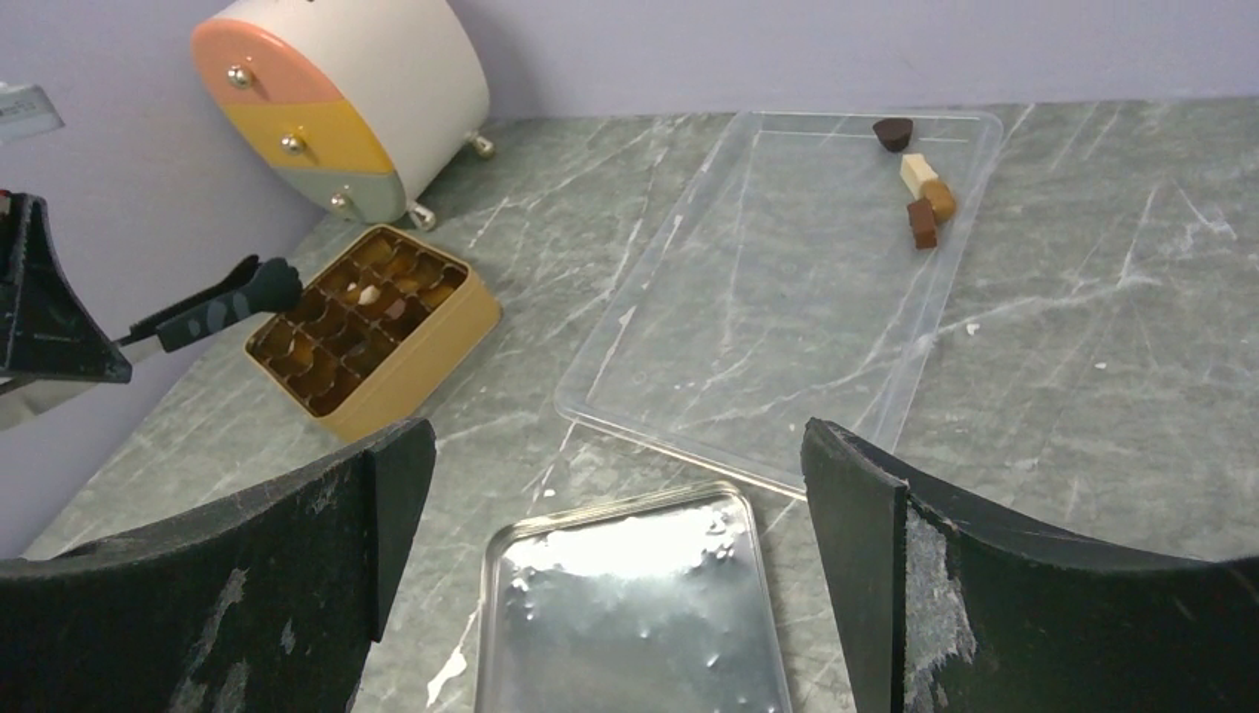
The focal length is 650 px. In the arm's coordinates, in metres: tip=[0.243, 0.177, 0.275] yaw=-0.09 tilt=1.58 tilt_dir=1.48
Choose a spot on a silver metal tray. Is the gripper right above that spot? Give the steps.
Silver metal tray: at (639, 609)
Spot straight below the gripper: (794, 696)
Error right in the picture: about -0.086 m
Error up in the picture: about 0.054 m
Picture right, in the arm's axes = (cos(yaw), sin(yaw)) = (cos(-0.09), sin(-0.09)) = (0.996, -0.090)
Picture up, in the arm's axes = (-sin(yaw), cos(yaw)) = (0.090, 0.996)
Move = error right * picture right + error up * picture up = -0.086 * (0.996, -0.090) + 0.054 * (0.090, 0.996) = (-0.081, 0.062) m
Goal = tip + move = (0.243, 0.177) + (-0.081, 0.062) = (0.162, 0.239) m
Distance to move = sqrt((-0.081)^2 + 0.062^2) = 0.102 m
Lined up (within 0.02 m)? 0.102 >= 0.02, so no
